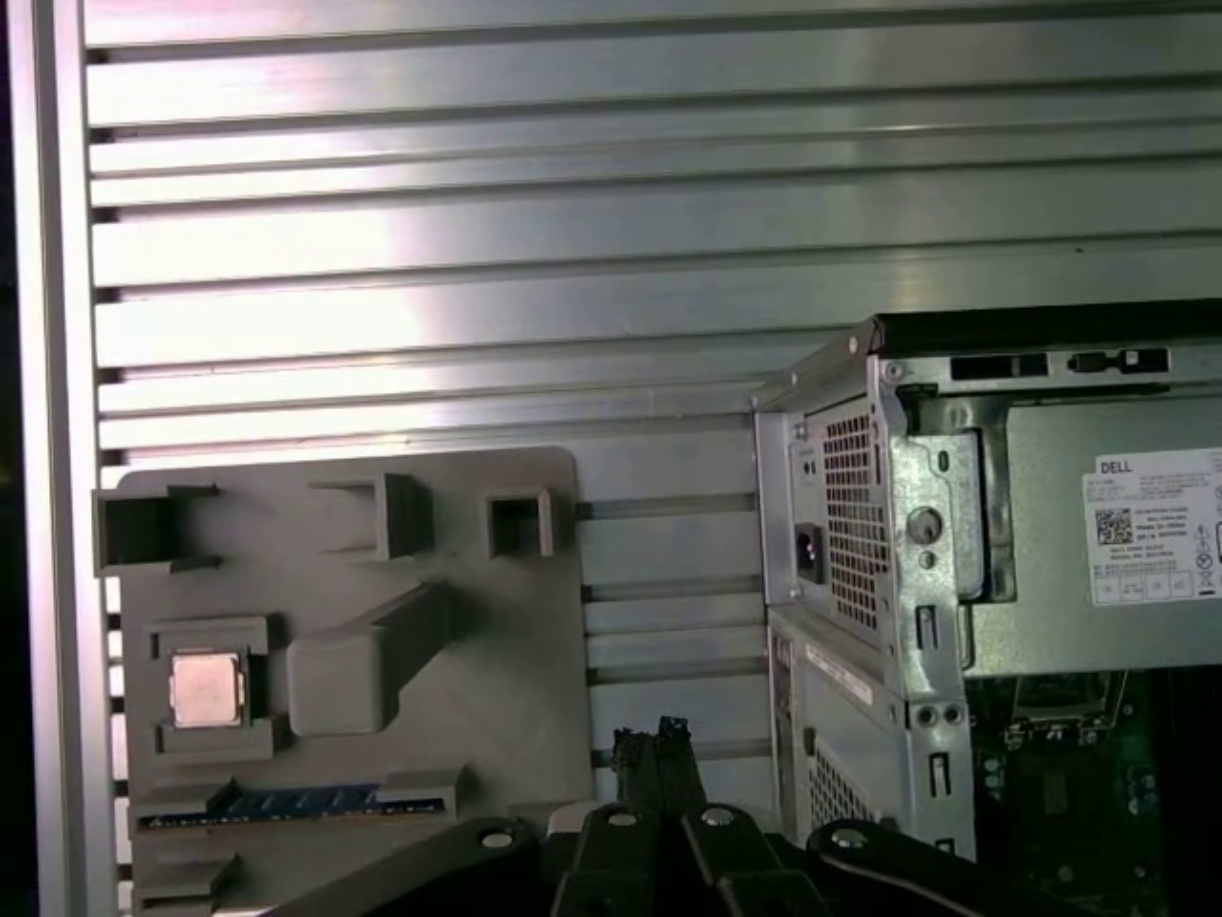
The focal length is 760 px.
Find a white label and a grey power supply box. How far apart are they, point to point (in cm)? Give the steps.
White label: pixel (1150, 530), depth ≈ 21.2 cm
Grey power supply box: pixel (1072, 621), depth ≈ 21.1 cm
Difference in the image plane ≈ 3.5 cm
Depth difference = 21.2 - 21.1 = 0.1 cm
Straight-line distance = √(difference in the image plane² + depth difference²) = √(3.5² + 0.1²) = 3.5 cm
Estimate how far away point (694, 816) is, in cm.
11.3
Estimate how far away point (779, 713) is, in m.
0.344
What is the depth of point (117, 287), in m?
0.370
